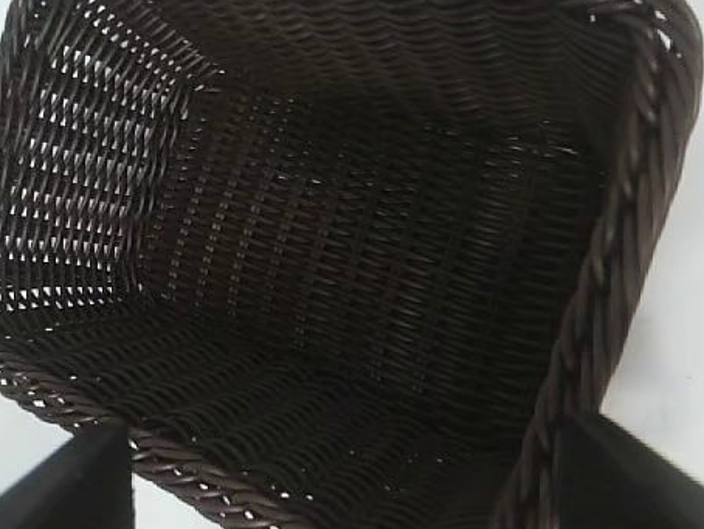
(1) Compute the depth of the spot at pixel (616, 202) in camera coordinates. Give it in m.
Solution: 0.208 meters
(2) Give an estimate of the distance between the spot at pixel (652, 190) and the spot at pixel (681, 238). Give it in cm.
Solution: 11.9 centimeters
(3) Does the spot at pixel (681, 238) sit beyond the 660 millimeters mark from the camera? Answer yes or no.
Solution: no
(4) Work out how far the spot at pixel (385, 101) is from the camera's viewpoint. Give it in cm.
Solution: 36.1 centimeters
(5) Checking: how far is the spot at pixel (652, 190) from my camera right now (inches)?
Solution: 8.2 inches
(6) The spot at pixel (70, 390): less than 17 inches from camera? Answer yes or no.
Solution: yes
